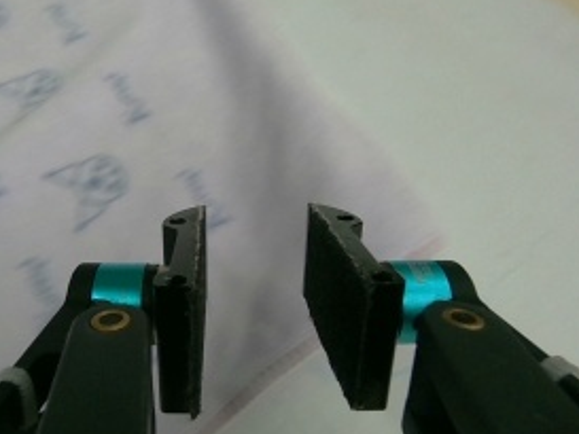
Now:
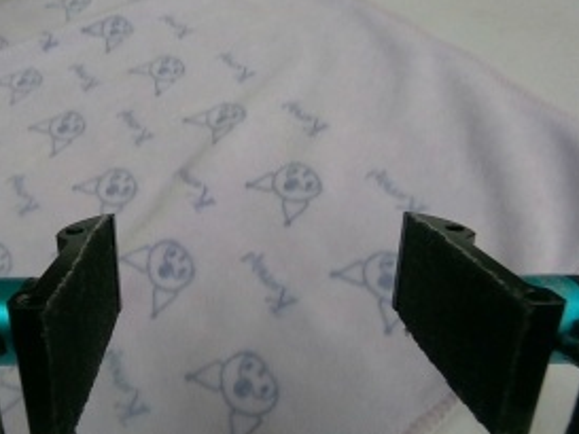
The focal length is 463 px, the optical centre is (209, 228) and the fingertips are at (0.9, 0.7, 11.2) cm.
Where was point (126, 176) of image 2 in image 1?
out of view
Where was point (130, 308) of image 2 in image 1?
out of view
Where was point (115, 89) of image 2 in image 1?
out of view
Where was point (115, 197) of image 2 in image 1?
out of view
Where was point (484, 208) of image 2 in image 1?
[276, 220]
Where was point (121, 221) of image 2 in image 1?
out of view
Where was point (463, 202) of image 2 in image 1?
[262, 211]
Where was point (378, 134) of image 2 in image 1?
[200, 129]
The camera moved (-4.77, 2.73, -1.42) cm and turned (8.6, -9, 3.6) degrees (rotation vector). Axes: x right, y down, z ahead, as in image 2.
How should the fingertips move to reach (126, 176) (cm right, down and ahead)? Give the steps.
Same point in image 1: out of view, so can't triangulate
Estimated depth ≈ 20.1 cm
Right of the camera = (x - centre x) · depth / focal length = (126 - 209) · 20.1 / 463 = -3.6 cm
Down from the camera = (y - centre y) · depth / focal length = (176 - 228) · 20.1 / 463 = -2.3 cm
Offset = (right, down, depth) - fingertips = (-3.6, -2.3, 20.1) - (0.9, 0.7, 11.2) = (-4.5, -3.0, 8.9) cm
Between the fingers? no
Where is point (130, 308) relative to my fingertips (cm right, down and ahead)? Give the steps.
Same point in image 1: out of view, so can't triangulate
Estimated depth ≈ 16.5 cm
Right of the camera = (x - centre x) · depth / focal length = (130 - 209) · 16.5 / 463 = -2.8 cm
Down from the camera = (y - centre y) · depth / focal length = (308 - 228) · 16.5 / 463 = 2.9 cm
Offset = (right, down, depth) - fingertips = (-2.8, 2.9, 16.5) - (0.9, 0.7, 11.2) = (-3.7, 2.2, 5.3) cm
Between the fingers? no
